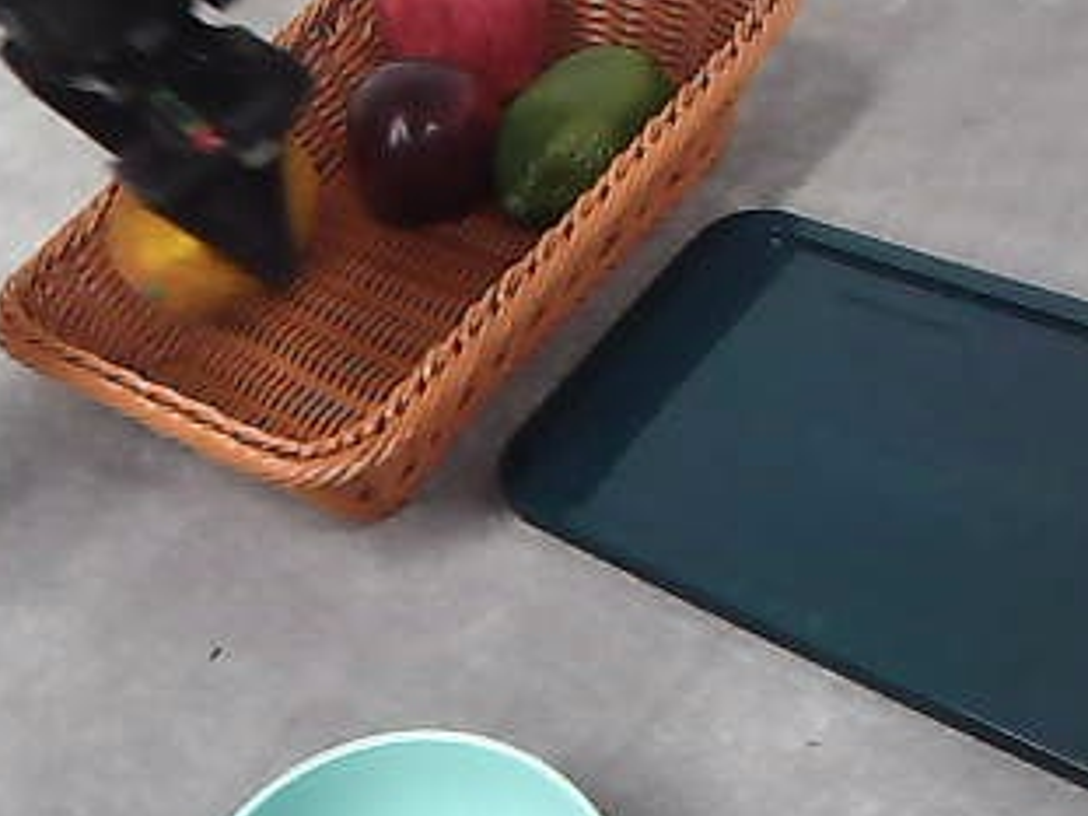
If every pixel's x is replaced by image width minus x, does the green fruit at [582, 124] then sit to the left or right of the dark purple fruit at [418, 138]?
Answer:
Left
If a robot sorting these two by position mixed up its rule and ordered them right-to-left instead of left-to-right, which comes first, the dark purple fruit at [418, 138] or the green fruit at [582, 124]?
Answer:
The green fruit
